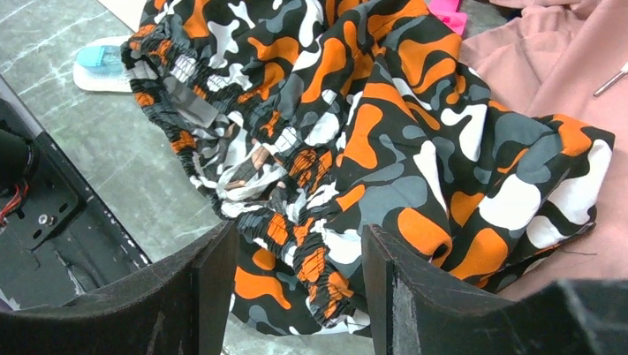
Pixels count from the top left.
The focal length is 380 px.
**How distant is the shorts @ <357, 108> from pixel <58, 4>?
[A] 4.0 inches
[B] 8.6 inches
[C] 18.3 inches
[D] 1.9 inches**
C

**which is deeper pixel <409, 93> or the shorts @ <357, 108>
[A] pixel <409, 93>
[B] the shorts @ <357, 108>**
A

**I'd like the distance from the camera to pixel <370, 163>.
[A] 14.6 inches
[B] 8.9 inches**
B

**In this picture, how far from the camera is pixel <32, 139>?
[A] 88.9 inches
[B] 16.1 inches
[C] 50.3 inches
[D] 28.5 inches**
B

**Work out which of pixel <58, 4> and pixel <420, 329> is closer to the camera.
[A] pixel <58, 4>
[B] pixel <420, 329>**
B

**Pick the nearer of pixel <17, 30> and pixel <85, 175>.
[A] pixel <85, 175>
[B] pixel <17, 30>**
A

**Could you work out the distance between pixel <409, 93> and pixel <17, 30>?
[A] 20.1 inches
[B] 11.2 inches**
A

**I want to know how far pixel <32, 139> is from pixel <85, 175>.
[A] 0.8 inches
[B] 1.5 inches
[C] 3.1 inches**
C

